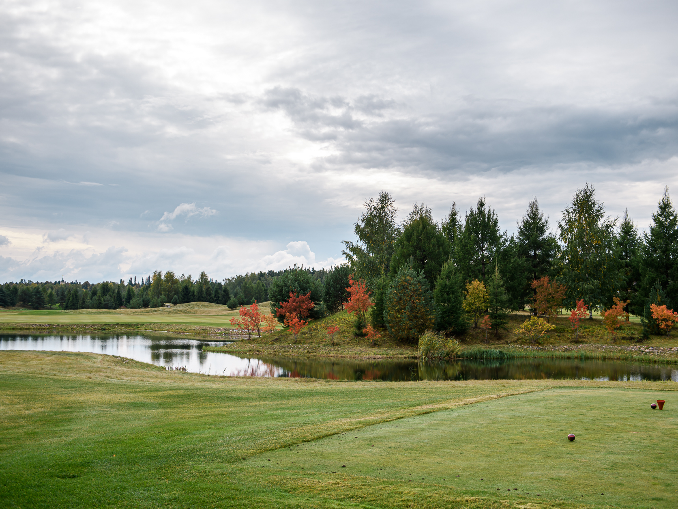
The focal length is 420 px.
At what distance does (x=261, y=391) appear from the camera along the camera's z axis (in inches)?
747

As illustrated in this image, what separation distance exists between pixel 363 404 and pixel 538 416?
606cm

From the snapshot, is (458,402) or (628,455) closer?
(628,455)

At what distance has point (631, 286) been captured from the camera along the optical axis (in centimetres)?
4661

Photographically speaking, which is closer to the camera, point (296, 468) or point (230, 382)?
point (296, 468)

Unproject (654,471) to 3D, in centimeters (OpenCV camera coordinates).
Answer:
(483, 332, 629)

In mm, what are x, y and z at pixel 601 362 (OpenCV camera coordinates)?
(21322, 8753, 33516)

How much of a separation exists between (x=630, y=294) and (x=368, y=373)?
34.2m

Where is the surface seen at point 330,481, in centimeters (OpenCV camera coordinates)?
(-13, 362, 676)

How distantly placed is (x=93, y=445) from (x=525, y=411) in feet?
34.9

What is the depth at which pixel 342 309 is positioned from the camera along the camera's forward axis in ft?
209

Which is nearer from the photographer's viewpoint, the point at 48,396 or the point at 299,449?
the point at 299,449

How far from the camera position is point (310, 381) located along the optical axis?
24479 millimetres

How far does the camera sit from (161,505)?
602 cm

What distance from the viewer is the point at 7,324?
69.7 meters

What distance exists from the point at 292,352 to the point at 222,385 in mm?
23388

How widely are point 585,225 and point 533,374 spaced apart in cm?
2867

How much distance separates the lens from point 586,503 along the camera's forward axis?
5.40 metres

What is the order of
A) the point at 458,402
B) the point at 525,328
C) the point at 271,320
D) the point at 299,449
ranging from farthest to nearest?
the point at 271,320 > the point at 525,328 > the point at 458,402 > the point at 299,449

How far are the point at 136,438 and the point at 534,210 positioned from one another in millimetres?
52356

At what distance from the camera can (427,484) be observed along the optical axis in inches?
251

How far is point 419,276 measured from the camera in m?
44.3

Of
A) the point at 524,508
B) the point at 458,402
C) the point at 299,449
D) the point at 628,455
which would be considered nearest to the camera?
the point at 524,508
